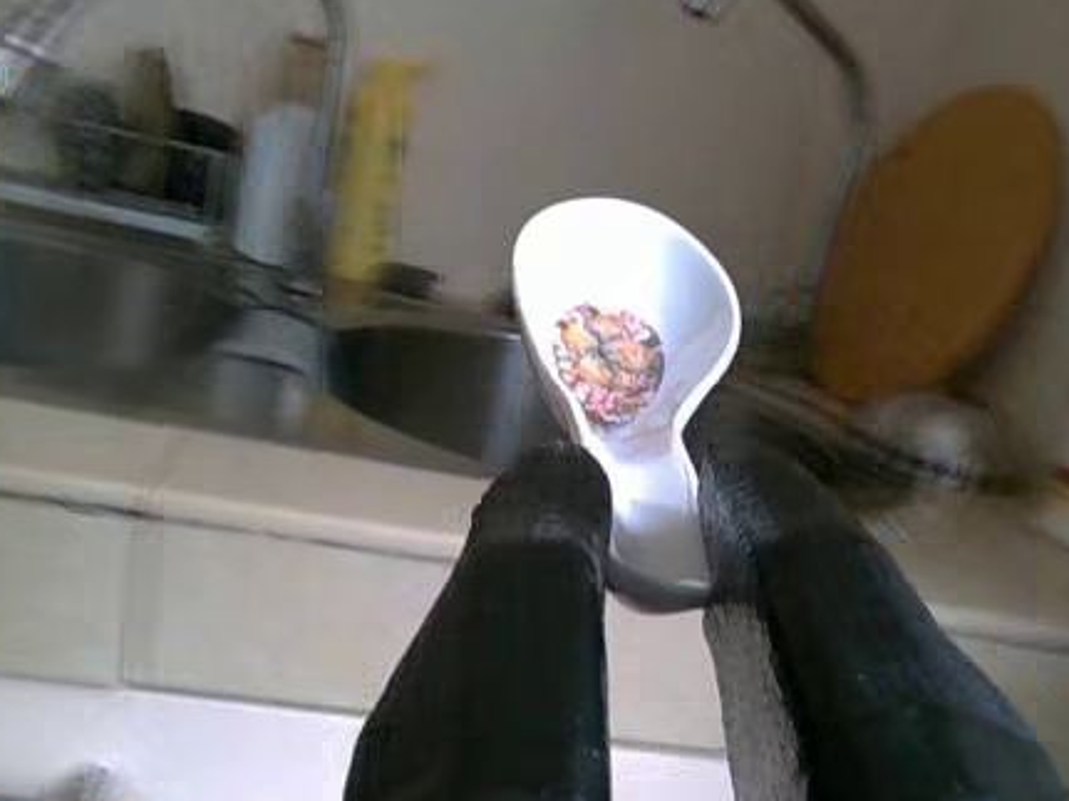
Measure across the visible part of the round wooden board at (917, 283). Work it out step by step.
Real size ≈ 27.7 cm
Endpoints: (855, 400), (1021, 89)
Apparent size = √((1021 - 855)² + (400 - 89)²) = 353 px
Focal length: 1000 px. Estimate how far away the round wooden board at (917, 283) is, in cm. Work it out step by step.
Distance = focal length × real size / apparent size = 1000 × 27.7 / 353 = 78.5 cm
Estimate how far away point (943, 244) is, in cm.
80.1
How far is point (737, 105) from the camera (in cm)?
91.4
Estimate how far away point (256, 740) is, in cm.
39.5
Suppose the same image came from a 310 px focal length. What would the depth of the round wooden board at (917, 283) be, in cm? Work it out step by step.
Distance = focal length × real size / apparent size = 310 × 27.7 / 353 = 24.3 cm
